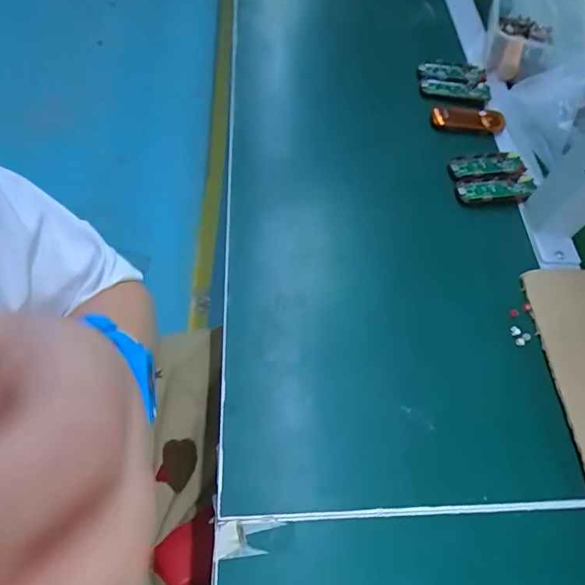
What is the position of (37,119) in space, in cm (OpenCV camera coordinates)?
(-56.5, -38.3, 97.6)

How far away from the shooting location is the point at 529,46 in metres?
0.55

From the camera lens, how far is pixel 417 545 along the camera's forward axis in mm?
303

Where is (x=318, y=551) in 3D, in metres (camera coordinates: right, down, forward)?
(0.017, 0.174, 0.294)

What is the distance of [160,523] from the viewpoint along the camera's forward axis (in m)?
0.43

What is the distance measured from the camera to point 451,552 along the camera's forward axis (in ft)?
0.99

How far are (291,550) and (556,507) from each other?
195 mm

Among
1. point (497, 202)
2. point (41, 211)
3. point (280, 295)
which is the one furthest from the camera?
point (497, 202)

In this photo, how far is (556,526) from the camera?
0.31 metres

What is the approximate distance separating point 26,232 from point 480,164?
0.42 m

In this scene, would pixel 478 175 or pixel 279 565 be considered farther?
pixel 478 175

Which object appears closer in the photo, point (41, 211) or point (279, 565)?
point (41, 211)

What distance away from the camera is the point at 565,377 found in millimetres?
360

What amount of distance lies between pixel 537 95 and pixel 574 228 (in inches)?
6.38

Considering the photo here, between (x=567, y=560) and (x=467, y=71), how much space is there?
51.1cm

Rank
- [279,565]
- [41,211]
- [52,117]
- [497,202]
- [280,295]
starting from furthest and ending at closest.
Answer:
[52,117]
[497,202]
[280,295]
[279,565]
[41,211]

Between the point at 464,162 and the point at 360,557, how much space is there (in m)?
0.38

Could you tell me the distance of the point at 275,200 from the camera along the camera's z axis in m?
1.16

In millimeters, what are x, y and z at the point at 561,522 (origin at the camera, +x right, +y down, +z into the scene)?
(193, 165, 314)

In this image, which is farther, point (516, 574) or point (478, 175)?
point (478, 175)

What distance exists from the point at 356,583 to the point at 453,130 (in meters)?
0.45

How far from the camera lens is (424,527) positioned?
0.31 metres

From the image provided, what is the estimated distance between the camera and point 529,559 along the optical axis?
0.995 ft
